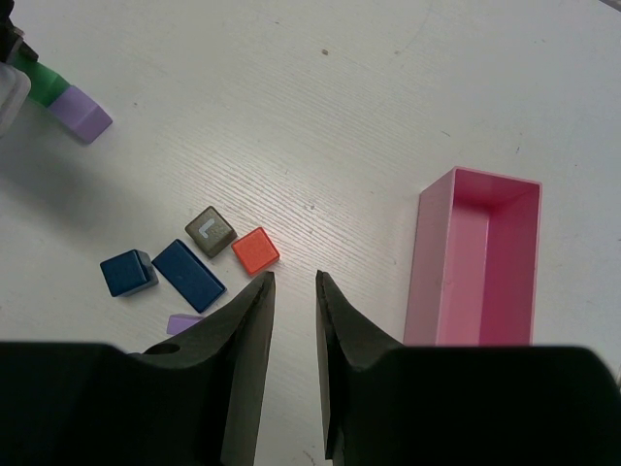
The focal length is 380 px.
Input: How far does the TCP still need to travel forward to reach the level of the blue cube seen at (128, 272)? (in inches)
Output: The blue cube seen at (128, 272) lies ahead of the gripper tips, along the gripper axis, by 3.3 inches.
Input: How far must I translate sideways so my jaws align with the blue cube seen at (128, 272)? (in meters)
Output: The left-right offset of the blue cube seen at (128, 272) with respect to the end effector is 0.138 meters left.
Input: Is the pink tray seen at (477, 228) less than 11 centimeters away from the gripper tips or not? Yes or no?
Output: no
